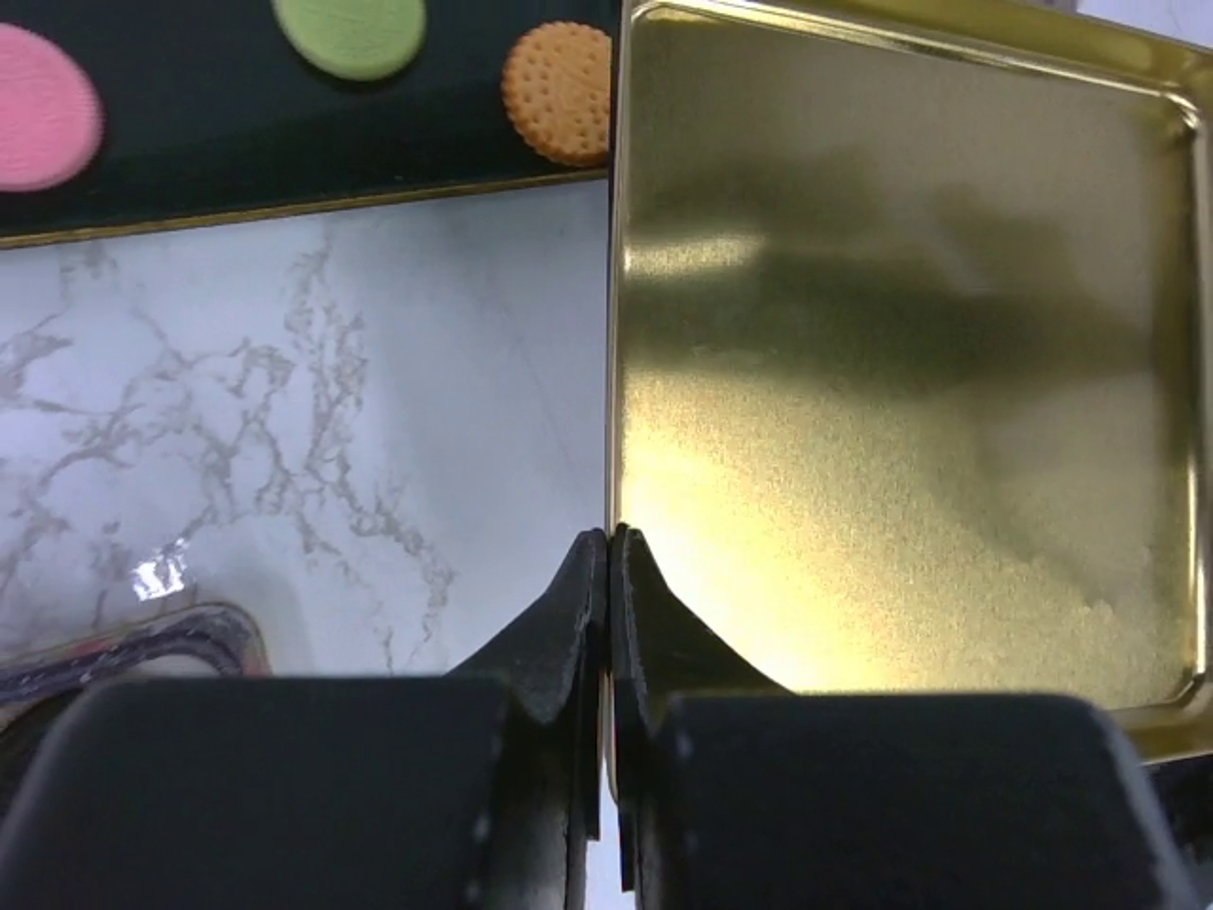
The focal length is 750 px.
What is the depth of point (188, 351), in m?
0.225
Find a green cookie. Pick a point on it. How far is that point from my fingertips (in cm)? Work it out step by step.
Where the fingertips would meet: pixel (609, 551), depth ~ 14.9 cm
Green cookie: pixel (355, 38), depth ~ 22.8 cm
Ahead = object depth - fingertip depth = 22.8 - 14.9 = 7.9 cm
Right of the fingertips ~ -8.0 cm
Down from the fingertips ~ -14.9 cm
Distance = sqrt(ahead**2 + right**2 + down**2) = sqrt(7.9**2 + (-8.0)**2 + (-14.9)**2) = 18.7 cm
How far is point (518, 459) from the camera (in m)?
0.259
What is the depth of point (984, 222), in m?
0.181
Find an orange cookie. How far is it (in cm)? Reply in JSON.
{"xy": [558, 71], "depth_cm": 24.8}
